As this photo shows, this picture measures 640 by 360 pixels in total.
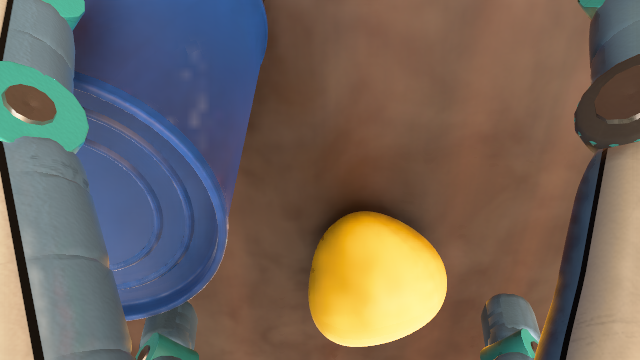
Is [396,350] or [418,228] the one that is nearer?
[418,228]

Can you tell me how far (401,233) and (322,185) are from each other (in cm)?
4.4

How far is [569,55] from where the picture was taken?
0.655 feet

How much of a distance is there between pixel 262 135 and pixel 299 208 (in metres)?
0.043

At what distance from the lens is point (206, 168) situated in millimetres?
95

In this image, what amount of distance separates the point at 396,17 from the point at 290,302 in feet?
0.535

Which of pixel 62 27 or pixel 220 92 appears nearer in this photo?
pixel 62 27

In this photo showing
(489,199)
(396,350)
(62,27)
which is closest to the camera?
(62,27)

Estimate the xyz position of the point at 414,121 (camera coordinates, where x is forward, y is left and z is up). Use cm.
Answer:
(21.5, -4.1, 2.5)

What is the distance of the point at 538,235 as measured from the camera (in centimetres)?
25.2

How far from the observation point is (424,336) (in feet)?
0.968

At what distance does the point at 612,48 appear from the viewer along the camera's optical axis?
0.068 metres

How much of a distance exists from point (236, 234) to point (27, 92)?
19.2 centimetres

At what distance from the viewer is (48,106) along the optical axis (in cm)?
6.2

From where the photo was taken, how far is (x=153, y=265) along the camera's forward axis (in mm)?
116

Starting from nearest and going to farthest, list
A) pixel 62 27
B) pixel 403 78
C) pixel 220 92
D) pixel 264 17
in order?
pixel 62 27, pixel 220 92, pixel 264 17, pixel 403 78

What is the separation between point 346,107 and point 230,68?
90mm

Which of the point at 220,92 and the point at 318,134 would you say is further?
the point at 318,134

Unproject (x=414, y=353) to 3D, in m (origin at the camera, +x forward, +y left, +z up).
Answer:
(0.304, -0.058, -0.106)

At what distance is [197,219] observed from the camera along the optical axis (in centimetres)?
10.7

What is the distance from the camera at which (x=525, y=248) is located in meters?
0.257

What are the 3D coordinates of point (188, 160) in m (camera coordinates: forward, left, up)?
(0.093, 0.024, 0.004)

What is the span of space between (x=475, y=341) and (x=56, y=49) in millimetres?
286
